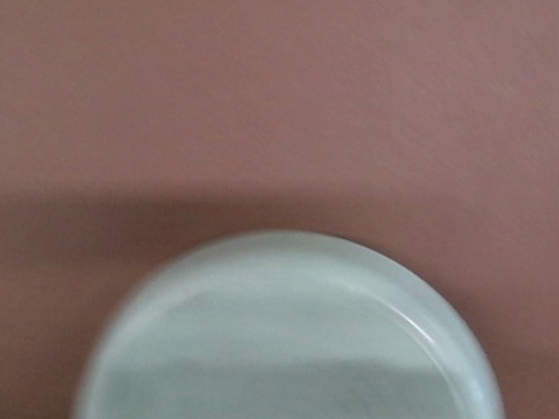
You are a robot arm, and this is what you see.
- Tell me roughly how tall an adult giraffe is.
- An adult giraffe is usually about 4.5 to 5.5 metres tall.
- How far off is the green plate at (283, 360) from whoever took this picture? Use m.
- 0.240 meters
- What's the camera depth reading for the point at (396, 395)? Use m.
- 0.238 meters
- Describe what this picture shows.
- A blurry close-up shows part of a pale, greenish-white round object with a raised rim against a plain reddish-brown surface.
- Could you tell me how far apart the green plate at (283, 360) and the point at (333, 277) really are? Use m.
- 0.041 meters
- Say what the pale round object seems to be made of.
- Smooth plastic or ceramic
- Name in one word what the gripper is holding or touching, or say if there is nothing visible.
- Nothing
